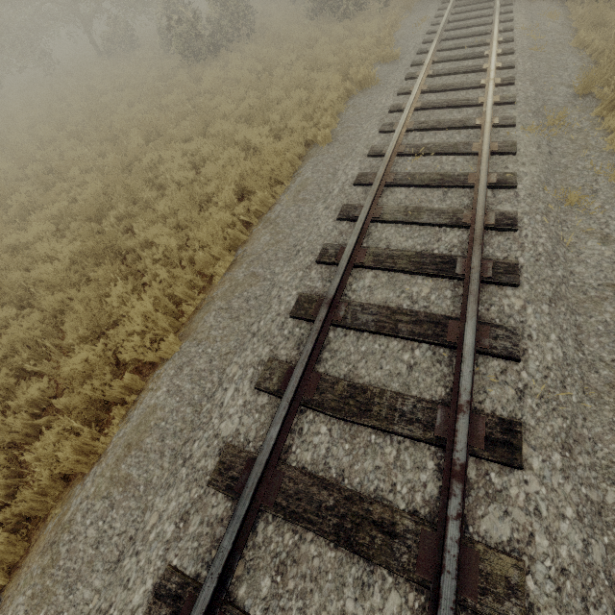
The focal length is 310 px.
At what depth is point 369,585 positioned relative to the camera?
2229 millimetres

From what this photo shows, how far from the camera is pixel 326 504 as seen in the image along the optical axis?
2.54 m

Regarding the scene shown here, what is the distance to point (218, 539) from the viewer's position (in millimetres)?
2588

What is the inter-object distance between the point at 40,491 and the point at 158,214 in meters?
5.43

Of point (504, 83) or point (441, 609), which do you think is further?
point (504, 83)

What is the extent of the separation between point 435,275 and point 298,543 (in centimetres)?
314

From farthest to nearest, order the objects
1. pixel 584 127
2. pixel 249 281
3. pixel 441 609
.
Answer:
pixel 584 127, pixel 249 281, pixel 441 609

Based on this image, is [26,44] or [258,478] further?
[26,44]

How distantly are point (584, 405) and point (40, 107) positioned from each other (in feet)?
82.5

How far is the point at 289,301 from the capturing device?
4.09 meters

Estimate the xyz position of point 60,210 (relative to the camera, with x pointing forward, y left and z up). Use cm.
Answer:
(810, 652, 254)

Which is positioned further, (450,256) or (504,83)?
(504,83)

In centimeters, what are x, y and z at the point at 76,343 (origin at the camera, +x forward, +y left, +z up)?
(500, 375, -59)

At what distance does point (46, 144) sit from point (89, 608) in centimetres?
1529

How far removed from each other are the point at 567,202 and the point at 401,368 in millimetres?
3581

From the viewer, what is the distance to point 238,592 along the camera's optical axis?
7.72 ft

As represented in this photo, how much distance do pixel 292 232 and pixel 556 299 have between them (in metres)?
3.74

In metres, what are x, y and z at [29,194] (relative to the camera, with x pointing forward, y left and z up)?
(9.43, 8.53, 3.46)

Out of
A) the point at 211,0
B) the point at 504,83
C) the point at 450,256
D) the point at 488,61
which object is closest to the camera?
the point at 450,256

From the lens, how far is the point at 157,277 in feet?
18.0

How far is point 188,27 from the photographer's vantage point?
1455cm

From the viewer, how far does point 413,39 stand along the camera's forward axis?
10.4m
